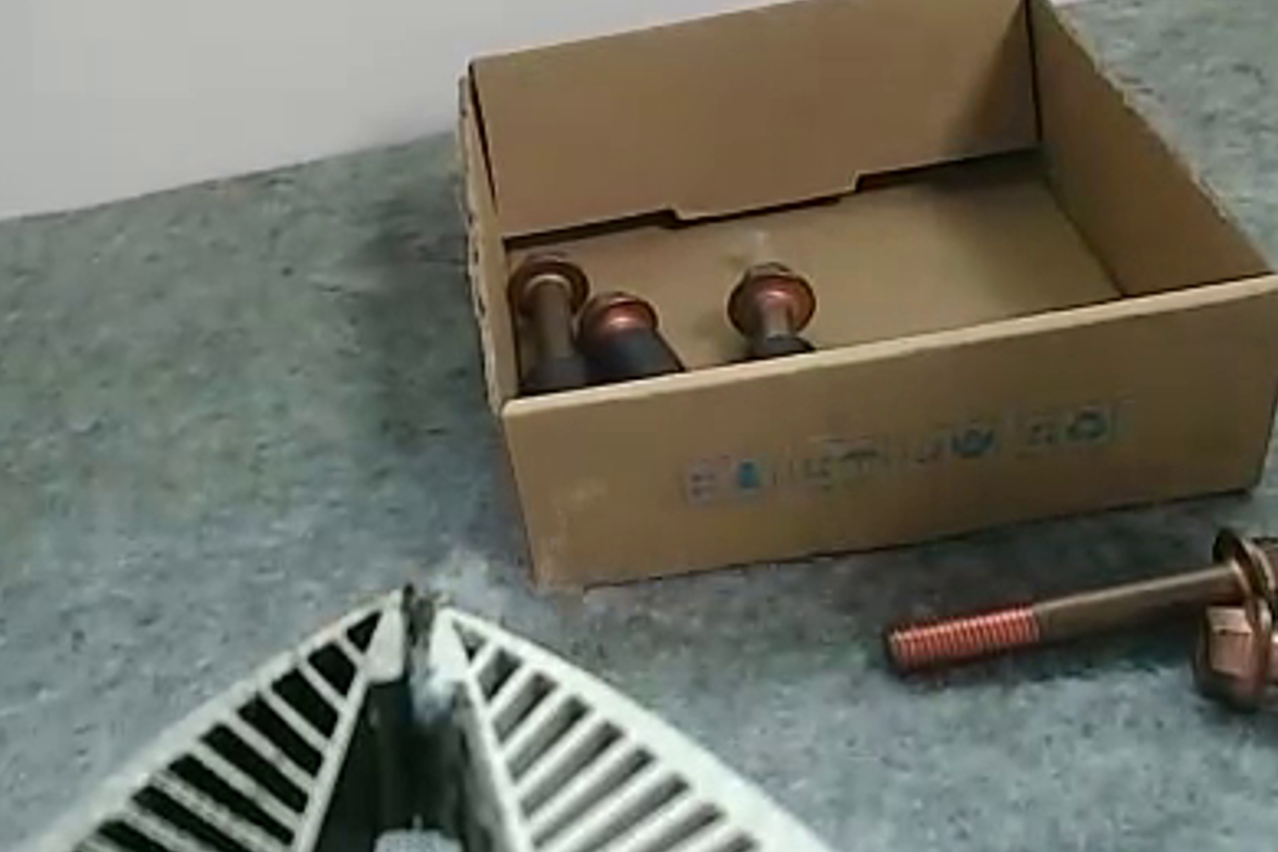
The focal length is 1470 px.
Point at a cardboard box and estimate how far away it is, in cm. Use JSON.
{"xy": [1053, 339], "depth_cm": 27.8}
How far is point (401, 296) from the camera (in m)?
0.411
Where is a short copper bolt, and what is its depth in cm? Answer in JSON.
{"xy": [771, 309], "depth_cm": 35.2}
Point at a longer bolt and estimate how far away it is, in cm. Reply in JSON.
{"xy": [1250, 568], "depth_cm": 27.1}
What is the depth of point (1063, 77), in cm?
37.5
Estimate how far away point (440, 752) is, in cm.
12.0
